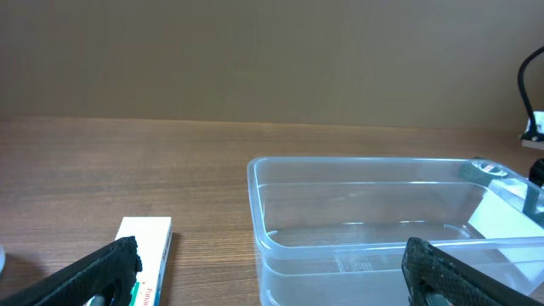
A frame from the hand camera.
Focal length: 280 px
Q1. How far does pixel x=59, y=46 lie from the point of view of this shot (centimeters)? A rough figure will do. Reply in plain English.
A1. It's 49 cm away.

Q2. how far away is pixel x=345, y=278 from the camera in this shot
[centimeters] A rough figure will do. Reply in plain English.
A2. Estimated at 22 cm.

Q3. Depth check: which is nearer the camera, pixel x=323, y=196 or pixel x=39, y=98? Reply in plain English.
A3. That would be pixel x=323, y=196.

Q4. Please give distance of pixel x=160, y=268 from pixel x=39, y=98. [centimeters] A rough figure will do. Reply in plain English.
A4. Somewhere around 50 cm.

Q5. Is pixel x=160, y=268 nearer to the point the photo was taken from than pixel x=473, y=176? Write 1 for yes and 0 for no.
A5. 1

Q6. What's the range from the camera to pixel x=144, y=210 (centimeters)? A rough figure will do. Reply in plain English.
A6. It's roughly 35 cm from the lens.

